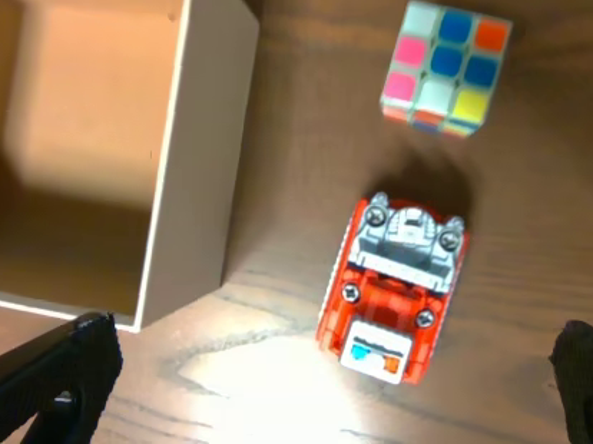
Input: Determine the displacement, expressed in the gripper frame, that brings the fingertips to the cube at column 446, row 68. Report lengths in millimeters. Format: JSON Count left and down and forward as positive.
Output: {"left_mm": -59, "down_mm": -26, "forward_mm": 174}
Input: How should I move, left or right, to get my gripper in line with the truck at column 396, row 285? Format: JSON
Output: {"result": "right"}
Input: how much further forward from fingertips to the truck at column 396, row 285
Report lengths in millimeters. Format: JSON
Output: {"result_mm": 122}
